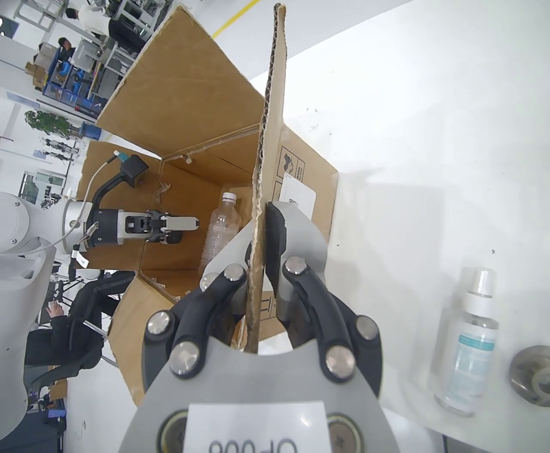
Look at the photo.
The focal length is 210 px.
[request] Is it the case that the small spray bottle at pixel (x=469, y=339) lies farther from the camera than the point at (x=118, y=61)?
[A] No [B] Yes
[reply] [A]
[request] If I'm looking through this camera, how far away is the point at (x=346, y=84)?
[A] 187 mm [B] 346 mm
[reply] [B]
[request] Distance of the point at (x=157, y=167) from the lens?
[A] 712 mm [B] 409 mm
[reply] [B]
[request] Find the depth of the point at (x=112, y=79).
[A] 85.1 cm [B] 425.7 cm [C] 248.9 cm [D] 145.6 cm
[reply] [B]
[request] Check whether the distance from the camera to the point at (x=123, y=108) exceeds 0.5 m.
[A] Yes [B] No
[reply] [B]
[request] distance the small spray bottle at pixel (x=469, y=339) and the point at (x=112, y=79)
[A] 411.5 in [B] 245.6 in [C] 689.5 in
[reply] [B]
